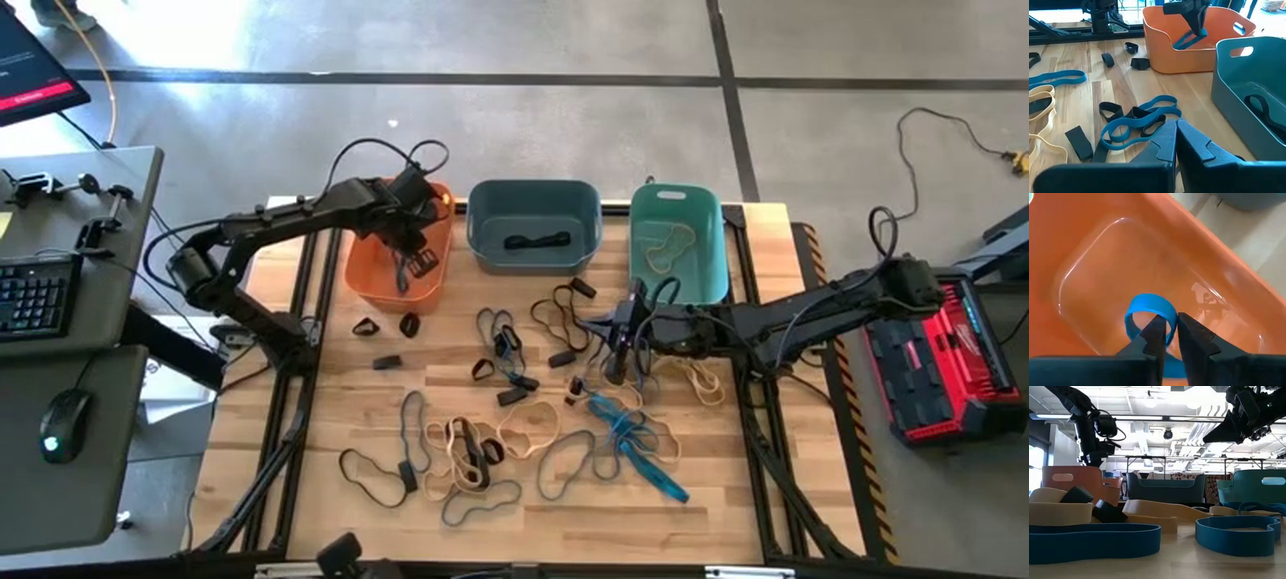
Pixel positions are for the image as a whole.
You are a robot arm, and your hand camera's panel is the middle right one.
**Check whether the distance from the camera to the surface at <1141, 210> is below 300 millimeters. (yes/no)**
yes

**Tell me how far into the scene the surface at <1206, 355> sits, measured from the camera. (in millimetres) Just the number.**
61

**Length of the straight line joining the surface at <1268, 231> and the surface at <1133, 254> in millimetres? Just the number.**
146

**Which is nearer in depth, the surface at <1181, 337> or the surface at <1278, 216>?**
surface at <1181, 337>

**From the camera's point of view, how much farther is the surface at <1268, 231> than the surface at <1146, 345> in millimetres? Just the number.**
115

